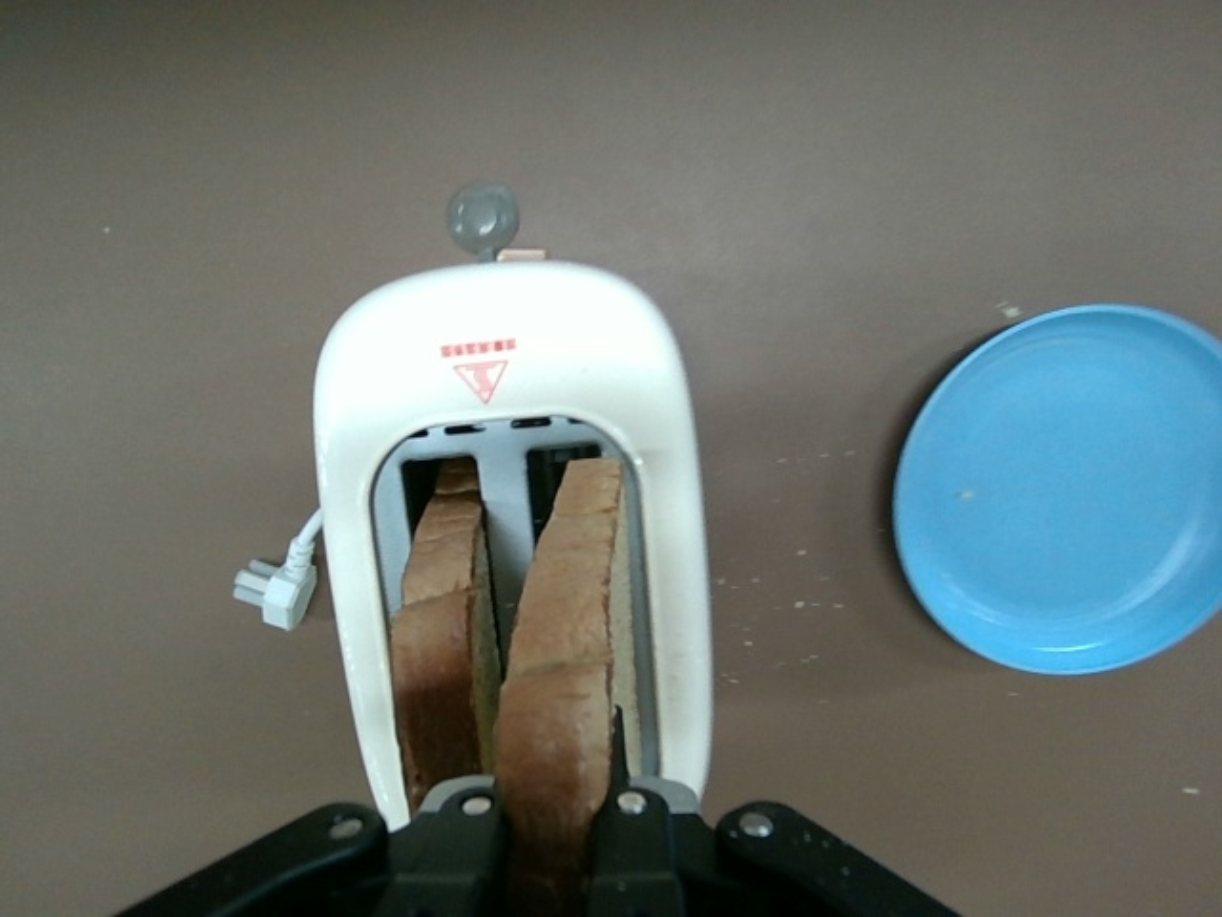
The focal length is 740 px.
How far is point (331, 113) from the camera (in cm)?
37.2
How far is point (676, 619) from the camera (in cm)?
25.3
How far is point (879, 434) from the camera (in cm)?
40.4
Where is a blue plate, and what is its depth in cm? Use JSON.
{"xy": [1058, 482], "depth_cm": 40.2}
